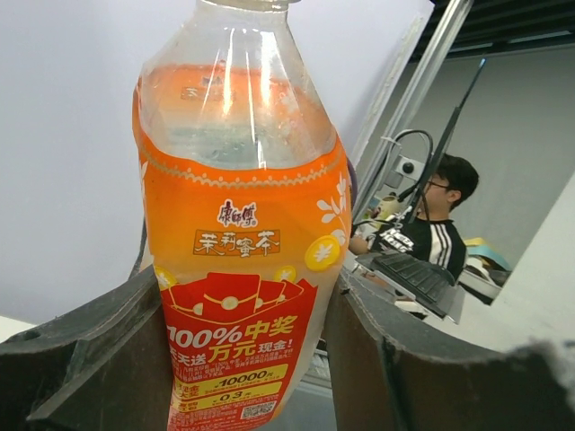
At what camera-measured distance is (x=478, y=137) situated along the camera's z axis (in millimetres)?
3411

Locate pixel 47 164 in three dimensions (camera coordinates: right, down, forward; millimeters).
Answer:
(-444, -94, 689)

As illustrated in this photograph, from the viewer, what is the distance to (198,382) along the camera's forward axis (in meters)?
0.120

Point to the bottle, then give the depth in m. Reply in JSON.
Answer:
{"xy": [242, 233], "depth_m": 0.099}

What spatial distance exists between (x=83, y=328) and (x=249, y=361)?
0.060 meters

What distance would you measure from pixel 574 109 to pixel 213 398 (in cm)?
330.7

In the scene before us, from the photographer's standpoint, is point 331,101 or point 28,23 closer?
point 28,23

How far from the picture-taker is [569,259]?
7.342 feet

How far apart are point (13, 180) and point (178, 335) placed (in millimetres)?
746

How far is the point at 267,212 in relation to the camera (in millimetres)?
99

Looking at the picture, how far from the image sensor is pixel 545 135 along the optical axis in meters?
2.821

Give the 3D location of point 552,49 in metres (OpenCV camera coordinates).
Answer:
(2.045, -1.278, 3.109)

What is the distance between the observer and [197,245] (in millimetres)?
98

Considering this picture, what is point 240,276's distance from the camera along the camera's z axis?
0.344 feet

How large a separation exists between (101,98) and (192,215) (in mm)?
705

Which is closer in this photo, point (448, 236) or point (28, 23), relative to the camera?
point (28, 23)

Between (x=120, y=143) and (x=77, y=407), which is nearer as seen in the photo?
(x=77, y=407)

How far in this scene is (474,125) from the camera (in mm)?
3502
